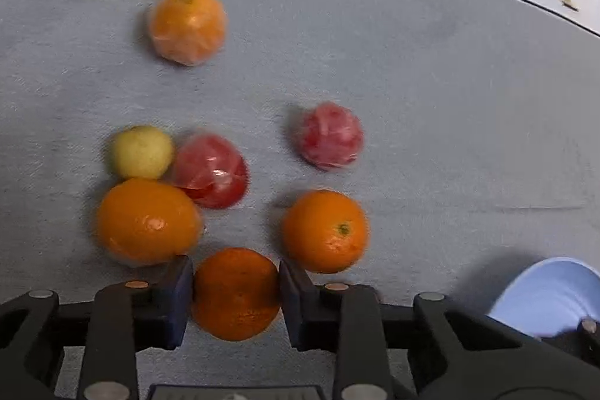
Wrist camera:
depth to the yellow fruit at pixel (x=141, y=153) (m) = 0.179
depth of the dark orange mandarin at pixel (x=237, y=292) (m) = 0.137
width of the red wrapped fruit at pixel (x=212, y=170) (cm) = 3.6
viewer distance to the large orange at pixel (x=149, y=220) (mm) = 163
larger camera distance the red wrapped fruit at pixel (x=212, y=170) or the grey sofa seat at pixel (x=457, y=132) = grey sofa seat
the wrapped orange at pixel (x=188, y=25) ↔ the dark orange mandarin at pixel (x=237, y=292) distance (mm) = 122
